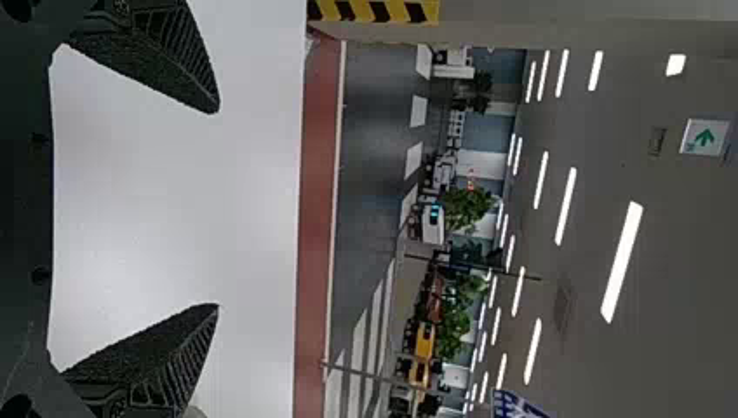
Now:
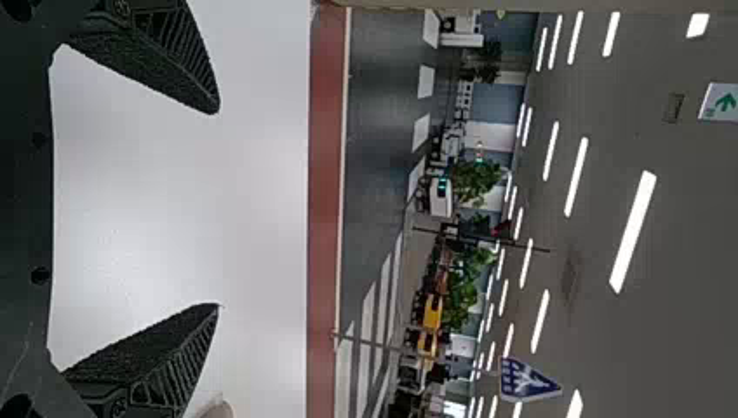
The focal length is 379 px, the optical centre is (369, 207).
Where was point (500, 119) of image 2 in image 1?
[491, 148]
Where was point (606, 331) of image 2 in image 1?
[599, 362]
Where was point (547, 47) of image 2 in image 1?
[536, 81]
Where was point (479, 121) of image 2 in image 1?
[471, 149]
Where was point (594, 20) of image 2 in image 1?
[579, 56]
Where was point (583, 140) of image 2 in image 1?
[572, 170]
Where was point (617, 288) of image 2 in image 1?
[608, 316]
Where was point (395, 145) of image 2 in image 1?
[388, 172]
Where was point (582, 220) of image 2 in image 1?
[571, 248]
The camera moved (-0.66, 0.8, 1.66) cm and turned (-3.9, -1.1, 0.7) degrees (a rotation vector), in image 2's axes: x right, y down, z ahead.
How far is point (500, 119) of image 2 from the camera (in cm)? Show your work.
In image 1: (491, 148)
Lens distortion: small
Without the rotation = (491, 148) rotated by (3.9, 1.1, -0.7) degrees = (500, 119)
Disparity in x = 500 − 500 = 0 px, too small to triangulate
Depth by eye ≈ 1464.0 cm
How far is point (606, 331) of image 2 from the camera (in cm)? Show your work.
In image 1: (599, 362)
Lens distortion: small
Without the rotation = (599, 362) rotated by (3.9, 1.1, -0.7) degrees = (605, 331)
Disparity in x = 605 − 606 = -1 px, too small to triangulate
Depth by eye ≈ 400.4 cm
